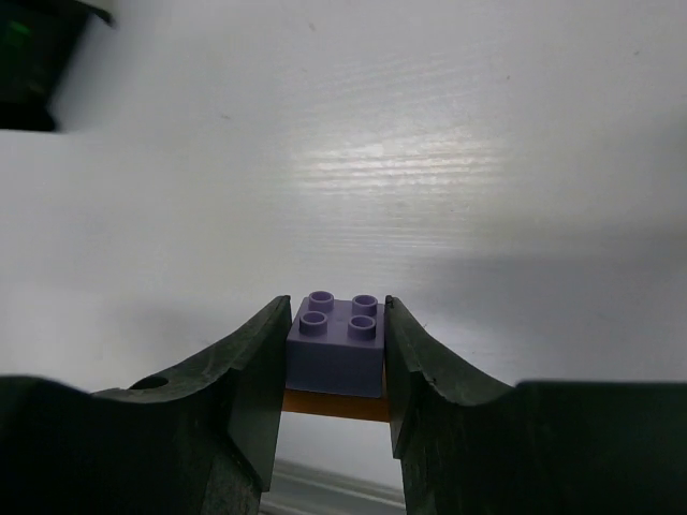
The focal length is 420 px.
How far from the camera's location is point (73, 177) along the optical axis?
32.8cm

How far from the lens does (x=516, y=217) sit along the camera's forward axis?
8.10 inches

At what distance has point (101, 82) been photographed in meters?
0.298

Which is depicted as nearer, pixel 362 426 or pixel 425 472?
pixel 425 472

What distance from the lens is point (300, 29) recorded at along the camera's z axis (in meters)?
0.232

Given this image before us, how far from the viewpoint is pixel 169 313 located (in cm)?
31.5

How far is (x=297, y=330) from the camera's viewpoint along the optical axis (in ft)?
0.451

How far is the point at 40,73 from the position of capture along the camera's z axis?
29.9 cm

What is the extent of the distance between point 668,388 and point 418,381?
4.7cm

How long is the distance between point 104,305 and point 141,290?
0.048 metres

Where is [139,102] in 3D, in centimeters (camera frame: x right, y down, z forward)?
(-14.7, -10.5, 28.8)

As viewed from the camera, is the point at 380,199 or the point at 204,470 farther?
the point at 380,199

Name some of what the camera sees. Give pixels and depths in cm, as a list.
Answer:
- purple brick (335, 344): 13.0 cm
- counter (429, 161): 21.7 cm
- orange plate (333, 406): 13.8 cm

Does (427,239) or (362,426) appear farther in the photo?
(362,426)

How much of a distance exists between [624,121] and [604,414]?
0.191m

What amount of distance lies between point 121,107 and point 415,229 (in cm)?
22.7

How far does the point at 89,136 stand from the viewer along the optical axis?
1.026 ft

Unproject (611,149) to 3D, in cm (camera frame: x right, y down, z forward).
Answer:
(11.5, -4.7, 18.5)
